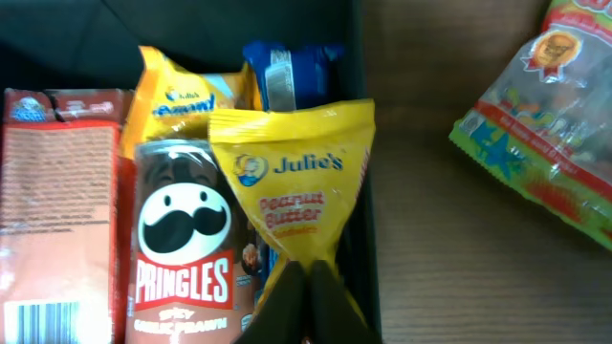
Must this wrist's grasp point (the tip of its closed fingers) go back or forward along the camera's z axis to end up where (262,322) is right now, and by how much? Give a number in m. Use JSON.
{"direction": "back", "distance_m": 0.034}

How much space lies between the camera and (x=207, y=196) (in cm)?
13.6

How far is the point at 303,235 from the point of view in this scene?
100mm

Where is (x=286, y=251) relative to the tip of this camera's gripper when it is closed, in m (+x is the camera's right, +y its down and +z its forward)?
(-0.005, -0.009, 0.004)

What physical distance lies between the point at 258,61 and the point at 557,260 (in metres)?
0.22

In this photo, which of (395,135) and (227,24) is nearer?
(227,24)

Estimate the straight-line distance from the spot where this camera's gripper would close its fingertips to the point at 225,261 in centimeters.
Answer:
5.2

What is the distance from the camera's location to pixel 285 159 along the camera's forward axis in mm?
108

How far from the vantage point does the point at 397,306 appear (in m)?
0.19

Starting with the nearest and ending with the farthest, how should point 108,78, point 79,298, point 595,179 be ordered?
point 79,298 → point 595,179 → point 108,78

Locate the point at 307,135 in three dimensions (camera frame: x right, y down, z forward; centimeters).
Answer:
(0.2, -1.3, 11.0)

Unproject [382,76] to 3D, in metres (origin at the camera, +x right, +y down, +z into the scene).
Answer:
(0.055, -0.065, 0.213)

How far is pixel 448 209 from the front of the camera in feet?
0.65

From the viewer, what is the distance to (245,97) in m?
0.18

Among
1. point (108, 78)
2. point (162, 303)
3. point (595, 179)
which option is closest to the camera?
point (162, 303)

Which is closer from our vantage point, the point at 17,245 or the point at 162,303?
the point at 162,303

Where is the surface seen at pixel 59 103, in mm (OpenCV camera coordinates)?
(-133, -37, 168)

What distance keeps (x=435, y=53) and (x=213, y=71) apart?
0.15 meters

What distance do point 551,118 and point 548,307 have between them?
11.4 cm

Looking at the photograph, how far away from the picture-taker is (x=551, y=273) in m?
0.19

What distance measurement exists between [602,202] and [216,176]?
0.696ft

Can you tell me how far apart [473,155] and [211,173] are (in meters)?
0.15

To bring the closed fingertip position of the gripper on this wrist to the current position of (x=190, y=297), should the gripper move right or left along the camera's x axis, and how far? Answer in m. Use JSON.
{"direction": "left", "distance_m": 0.047}

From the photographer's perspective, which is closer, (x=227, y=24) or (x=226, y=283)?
(x=226, y=283)

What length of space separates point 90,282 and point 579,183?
0.885 feet

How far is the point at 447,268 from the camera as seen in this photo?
0.633 feet

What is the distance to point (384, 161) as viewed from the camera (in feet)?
0.67
